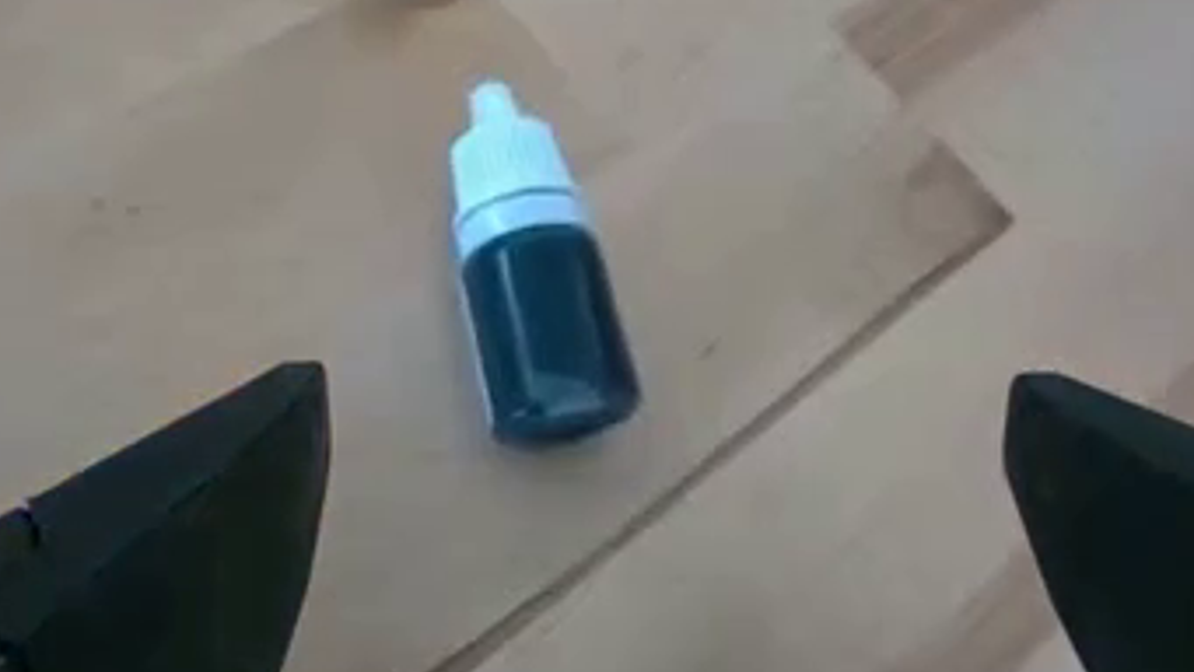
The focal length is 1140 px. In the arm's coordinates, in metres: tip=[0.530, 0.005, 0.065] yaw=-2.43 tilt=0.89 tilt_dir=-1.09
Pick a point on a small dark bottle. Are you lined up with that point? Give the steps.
Small dark bottle: at (554, 365)
Going straight down, the gripper lands at: (568, 514)
Gap right in the image ≈ -0.006 m
Gap up in the image ≈ 0.013 m
Image right, in the arm's axes = (cos(yaw), sin(yaw)) = (cos(-2.43), sin(-2.43)) = (-0.757, -0.653)
Image up, in the arm's axes = (-sin(yaw), cos(yaw)) = (0.653, -0.757)
Move = gap right × image right + gap up × image up = -0.006 × (-0.757, -0.653) + 0.013 × (0.653, -0.757) = (0.013, -0.006) m
Target = tip + move = (0.530, 0.005) + (0.013, -0.006) = (0.543, -0.001) m
Distance to move = √(0.013² + (-0.006)²) = 0.014 m
Lined up (within 0.02 m)? 0.014 < 0.02, so yes
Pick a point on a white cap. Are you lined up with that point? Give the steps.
White cap: at (509, 176)
Going straight down, the gripper lands at: (568, 514)
Gap right in the image ≈ -0.012 m
Gap up in the image ≈ 0.038 m
Image right, in the arm's axes = (cos(yaw), sin(yaw)) = (cos(-2.43), sin(-2.43)) = (-0.757, -0.653)
Image up, in the arm's axes = (-sin(yaw), cos(yaw)) = (0.653, -0.757)
Move = gap right × image right + gap up × image up = -0.012 × (-0.757, -0.653) + 0.038 × (0.653, -0.757) = (0.034, -0.021) m
Target = tip + move = (0.530, 0.005) + (0.034, -0.021) = (0.564, -0.016) m
Distance to move = √(0.034² + (-0.021)²) = 0.040 m
Lined up (within 0.02 m)? 0.040 ≥ 0.02, so no
